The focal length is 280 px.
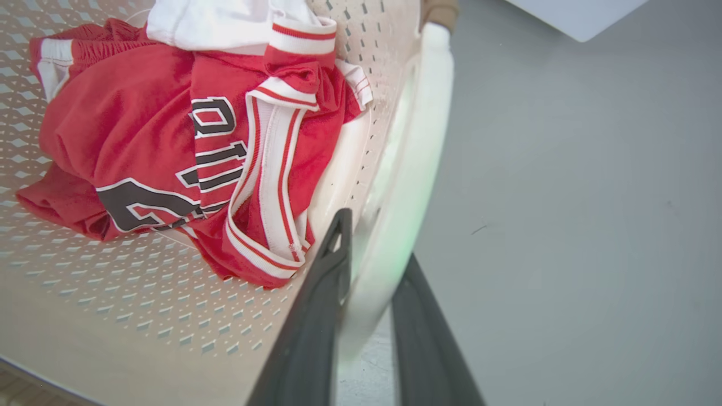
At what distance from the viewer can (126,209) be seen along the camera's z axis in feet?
0.678

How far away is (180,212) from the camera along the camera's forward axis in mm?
215

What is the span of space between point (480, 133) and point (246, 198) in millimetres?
220

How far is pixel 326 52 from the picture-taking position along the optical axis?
21.3 centimetres

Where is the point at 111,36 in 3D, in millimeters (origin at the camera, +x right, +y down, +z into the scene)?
(-197, -129, 213)

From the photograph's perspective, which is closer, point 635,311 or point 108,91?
point 108,91

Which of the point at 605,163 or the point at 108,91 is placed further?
the point at 605,163

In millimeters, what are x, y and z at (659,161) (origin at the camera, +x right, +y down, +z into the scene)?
(288, -35, 254)

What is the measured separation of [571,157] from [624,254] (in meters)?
0.108

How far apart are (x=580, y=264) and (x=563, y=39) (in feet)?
0.705

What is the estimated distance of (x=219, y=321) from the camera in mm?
181

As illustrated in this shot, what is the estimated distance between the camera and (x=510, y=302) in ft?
0.875

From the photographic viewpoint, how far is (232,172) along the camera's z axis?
0.217 meters

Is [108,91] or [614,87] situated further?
[614,87]

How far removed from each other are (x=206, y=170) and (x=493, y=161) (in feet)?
0.820

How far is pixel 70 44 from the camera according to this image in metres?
0.190

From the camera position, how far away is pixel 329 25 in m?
0.202

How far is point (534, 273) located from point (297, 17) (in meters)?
0.302

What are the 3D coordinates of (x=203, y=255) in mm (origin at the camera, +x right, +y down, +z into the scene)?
(-128, 47, 227)

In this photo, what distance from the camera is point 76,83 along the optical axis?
0.596 feet

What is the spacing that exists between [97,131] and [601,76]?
16.68 inches
